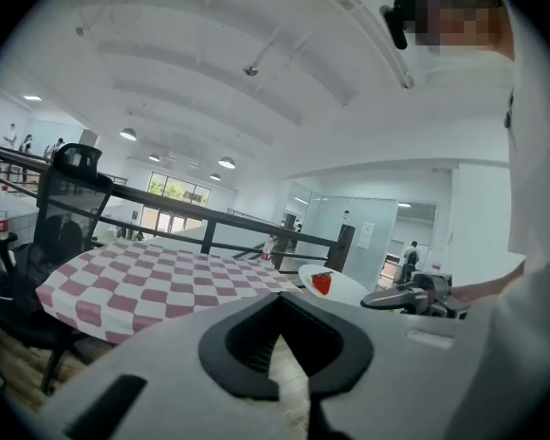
Quick one: depth of the surface at (x=269, y=274)?
0.94 metres.
Tell me which of the table near (x=157, y=278) and the plate near (x=352, y=288) is more distant from the lens.
The table.
Camera-wise, the surface at (x=300, y=113) or the surface at (x=371, y=112), which is closer?
The surface at (x=371, y=112).
Say the depth of the surface at (x=244, y=122).
3.83 metres.
Which is at less depth: the surface at (x=303, y=159) or the surface at (x=269, y=168)?
The surface at (x=303, y=159).
what depth is the surface at (x=338, y=252) at
1.94 metres.
